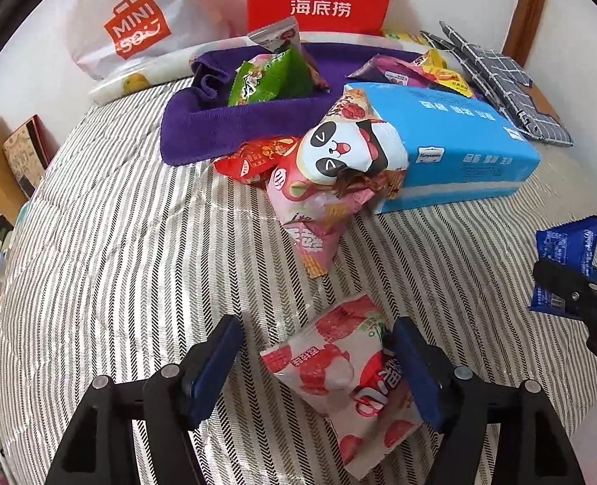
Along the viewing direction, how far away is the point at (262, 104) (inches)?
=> 6.7 inches
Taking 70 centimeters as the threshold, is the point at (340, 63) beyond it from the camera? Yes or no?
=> no
